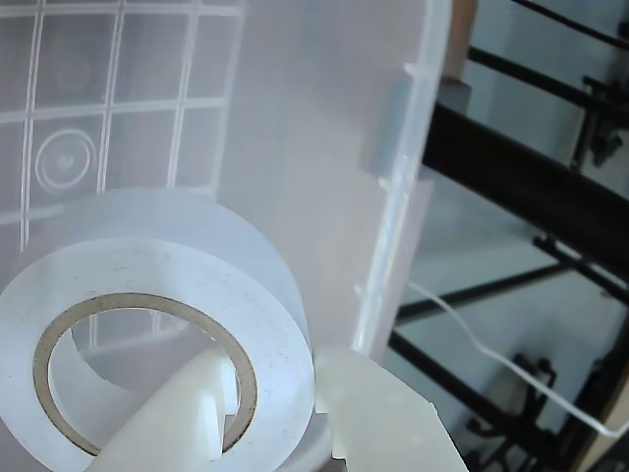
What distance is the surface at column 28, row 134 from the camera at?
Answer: About 5.4 in.
